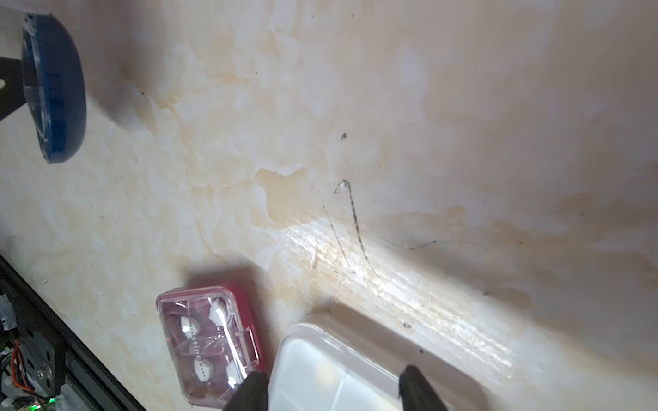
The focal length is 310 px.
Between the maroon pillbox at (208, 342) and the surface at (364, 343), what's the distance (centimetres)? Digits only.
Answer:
9.1
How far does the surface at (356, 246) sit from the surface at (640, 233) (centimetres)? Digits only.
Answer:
10.0
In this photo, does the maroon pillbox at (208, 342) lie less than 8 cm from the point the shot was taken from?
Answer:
No
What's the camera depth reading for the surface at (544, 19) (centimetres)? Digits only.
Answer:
10.3
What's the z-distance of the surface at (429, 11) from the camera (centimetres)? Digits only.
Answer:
11.9
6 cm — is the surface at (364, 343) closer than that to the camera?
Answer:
No
